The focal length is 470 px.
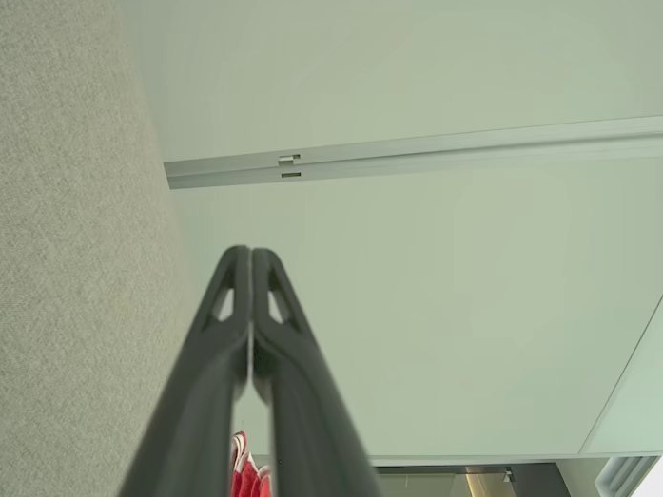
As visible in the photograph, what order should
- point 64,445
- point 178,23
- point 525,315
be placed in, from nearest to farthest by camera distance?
point 64,445
point 178,23
point 525,315

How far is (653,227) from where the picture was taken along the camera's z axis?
34.86 inches

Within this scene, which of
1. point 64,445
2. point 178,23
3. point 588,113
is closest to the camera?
point 64,445

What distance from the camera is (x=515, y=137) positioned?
766 millimetres

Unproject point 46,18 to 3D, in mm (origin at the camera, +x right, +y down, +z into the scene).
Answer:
(-149, -123, 215)

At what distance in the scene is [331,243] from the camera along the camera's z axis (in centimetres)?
85.5

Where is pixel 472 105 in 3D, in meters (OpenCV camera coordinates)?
(0.204, -0.211, 0.730)

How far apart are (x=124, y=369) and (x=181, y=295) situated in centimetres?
14.0

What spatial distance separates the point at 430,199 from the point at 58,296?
2.229ft

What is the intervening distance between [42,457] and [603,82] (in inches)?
32.29

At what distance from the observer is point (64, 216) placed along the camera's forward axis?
0.228 metres

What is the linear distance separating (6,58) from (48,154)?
0.050m

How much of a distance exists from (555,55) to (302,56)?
34.9 centimetres

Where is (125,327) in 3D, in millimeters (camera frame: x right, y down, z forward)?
(-140, 55, 300)

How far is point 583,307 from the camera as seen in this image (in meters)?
0.974

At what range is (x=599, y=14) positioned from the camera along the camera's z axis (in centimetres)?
68.4

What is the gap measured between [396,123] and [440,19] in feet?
0.493

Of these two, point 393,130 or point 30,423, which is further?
point 393,130

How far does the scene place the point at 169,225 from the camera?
0.412 metres

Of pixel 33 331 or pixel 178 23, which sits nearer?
pixel 33 331

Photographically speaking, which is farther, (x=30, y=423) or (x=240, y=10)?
(x=240, y=10)

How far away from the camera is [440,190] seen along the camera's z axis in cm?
81.2

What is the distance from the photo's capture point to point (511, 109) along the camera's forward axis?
0.741 metres
